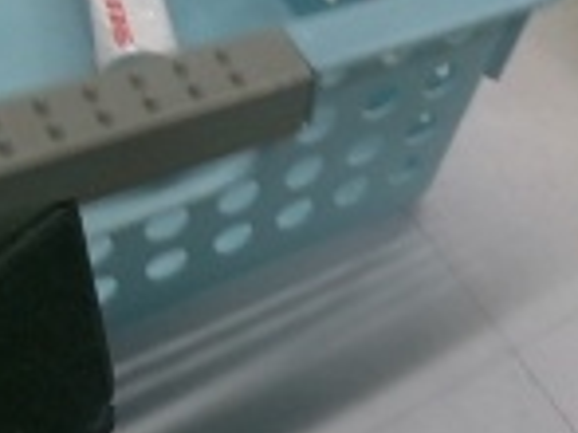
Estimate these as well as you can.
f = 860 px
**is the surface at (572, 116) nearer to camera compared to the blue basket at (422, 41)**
No

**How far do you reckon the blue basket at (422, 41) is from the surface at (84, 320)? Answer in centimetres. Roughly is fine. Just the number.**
8

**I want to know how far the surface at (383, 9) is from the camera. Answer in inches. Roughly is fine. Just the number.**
6

